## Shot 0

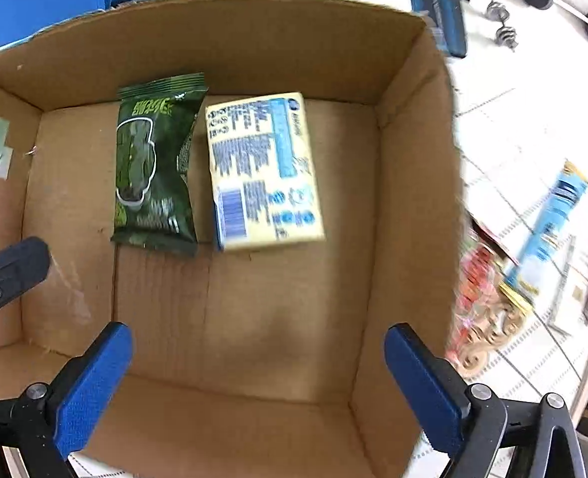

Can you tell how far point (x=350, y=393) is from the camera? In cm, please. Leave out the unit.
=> 22.0
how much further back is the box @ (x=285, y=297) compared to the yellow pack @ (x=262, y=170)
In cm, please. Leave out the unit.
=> 4.8
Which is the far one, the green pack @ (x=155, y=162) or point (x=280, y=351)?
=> point (x=280, y=351)
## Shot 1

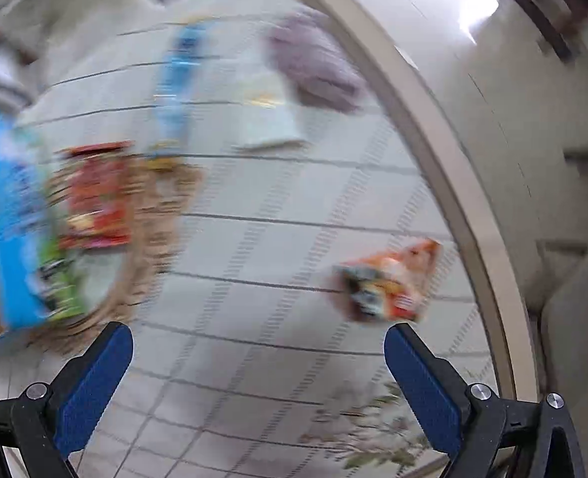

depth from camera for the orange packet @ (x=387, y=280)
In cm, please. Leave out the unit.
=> 22.3
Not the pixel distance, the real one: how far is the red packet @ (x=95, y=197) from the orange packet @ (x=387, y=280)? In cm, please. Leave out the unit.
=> 27.5
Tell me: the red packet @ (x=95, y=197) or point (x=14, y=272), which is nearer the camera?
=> point (x=14, y=272)
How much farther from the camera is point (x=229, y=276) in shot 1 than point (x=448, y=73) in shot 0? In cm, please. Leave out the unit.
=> 15.6
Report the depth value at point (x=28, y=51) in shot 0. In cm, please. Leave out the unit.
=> 11.3
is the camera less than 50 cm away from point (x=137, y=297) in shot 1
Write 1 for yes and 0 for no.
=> 1
